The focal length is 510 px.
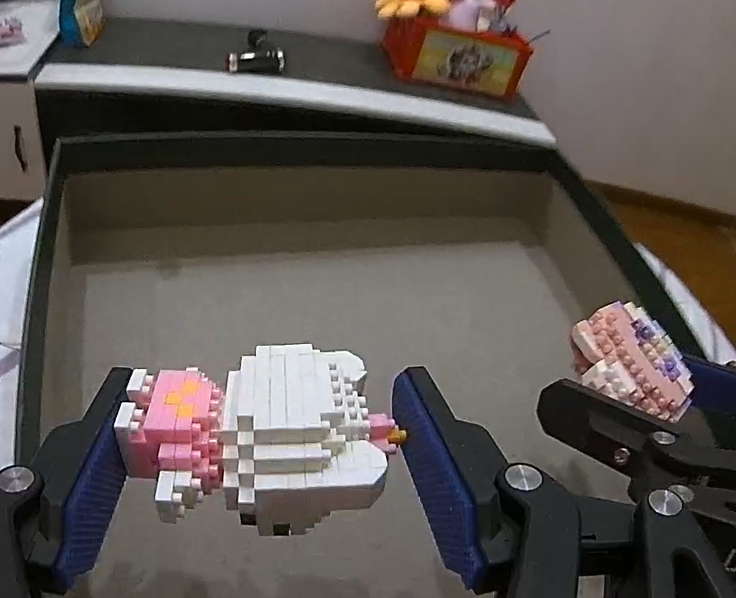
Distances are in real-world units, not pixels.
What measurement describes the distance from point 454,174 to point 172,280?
0.526ft

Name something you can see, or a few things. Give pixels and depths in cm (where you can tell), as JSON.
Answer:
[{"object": "open box", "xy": [317, 296], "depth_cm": 23.8}, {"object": "ring", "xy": [630, 356]}, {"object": "low dark shelf", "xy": [302, 81], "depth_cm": 99.0}]

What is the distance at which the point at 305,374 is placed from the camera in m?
0.106

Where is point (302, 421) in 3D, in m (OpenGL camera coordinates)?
(-0.012, -0.023, -0.094)

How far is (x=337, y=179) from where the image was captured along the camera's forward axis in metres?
0.253

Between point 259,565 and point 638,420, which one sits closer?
point 638,420

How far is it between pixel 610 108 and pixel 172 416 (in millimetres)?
1798

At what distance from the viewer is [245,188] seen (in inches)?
9.32

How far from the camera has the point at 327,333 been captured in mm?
227

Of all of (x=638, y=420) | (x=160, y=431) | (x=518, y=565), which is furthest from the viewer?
(x=638, y=420)

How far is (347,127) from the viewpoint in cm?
101.6

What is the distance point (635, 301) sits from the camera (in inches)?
9.80

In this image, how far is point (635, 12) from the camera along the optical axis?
1255 mm

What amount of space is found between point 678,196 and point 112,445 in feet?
7.743

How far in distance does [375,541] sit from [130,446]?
0.374ft

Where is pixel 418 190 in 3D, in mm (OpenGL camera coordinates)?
(28, 59, -277)

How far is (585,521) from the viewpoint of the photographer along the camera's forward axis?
0.078m

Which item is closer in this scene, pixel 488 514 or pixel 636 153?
pixel 488 514
